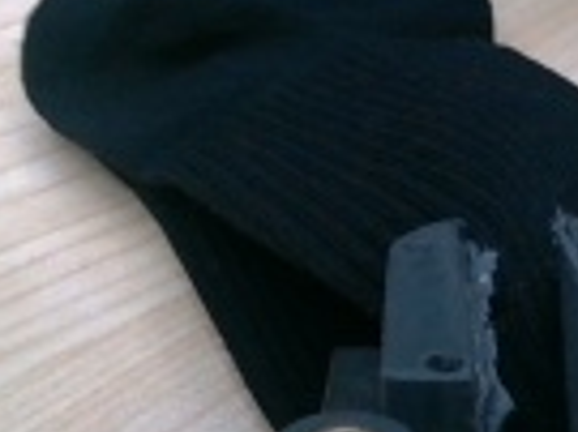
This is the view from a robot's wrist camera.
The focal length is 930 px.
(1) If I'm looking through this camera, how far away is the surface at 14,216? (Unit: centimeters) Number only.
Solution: 17.5
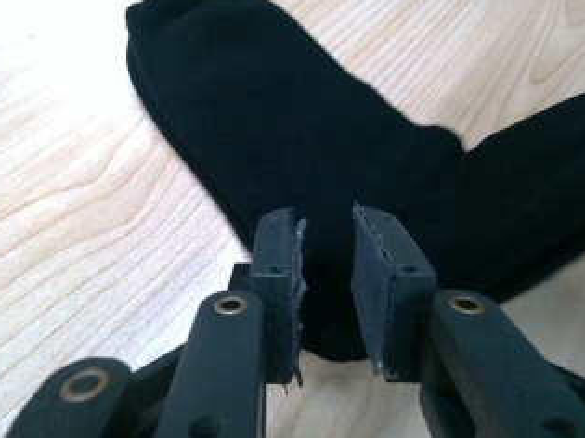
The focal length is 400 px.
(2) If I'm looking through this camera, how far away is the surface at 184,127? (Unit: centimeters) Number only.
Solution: 16.9
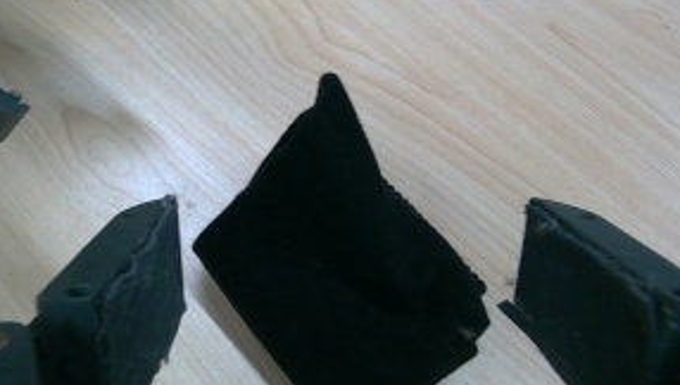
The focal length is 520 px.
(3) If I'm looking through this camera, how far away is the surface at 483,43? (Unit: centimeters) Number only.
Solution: 27.8
